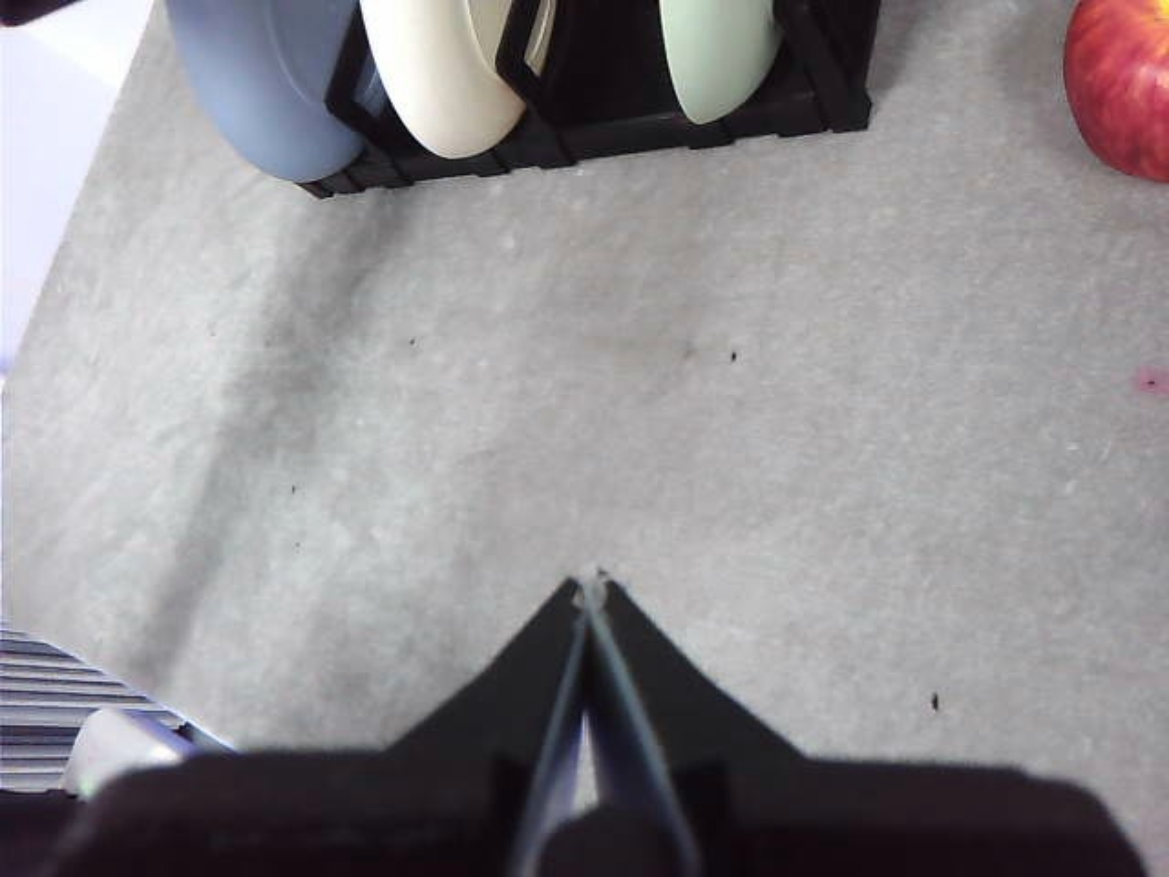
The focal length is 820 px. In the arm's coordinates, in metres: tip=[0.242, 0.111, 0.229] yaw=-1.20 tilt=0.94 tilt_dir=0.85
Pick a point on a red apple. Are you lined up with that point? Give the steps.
Red apple: pixel (1118, 37)
Where the gripper would land if lowered straight down: (923, 739)
Error right in the picture: about 0.106 m
Error up in the picture: about 0.202 m
Picture right, in the arm's axes = (cos(yaw), sin(yaw)) = (cos(-1.20), sin(-1.20)) = (0.362, -0.932)
Picture up, in the arm's axes = (-sin(yaw), cos(yaw)) = (0.932, 0.362)
Move = error right * picture right + error up * picture up = 0.106 * (0.362, -0.932) + 0.202 * (0.932, 0.362) = (0.227, -0.026) m
New position = tip + move = (0.242, 0.111) + (0.227, -0.026) = (0.469, 0.085) m
Distance to move = sqrt(0.227^2 + (-0.026)^2) = 0.228 m
Lined up (within 0.02 m)? 0.228 >= 0.02, so no
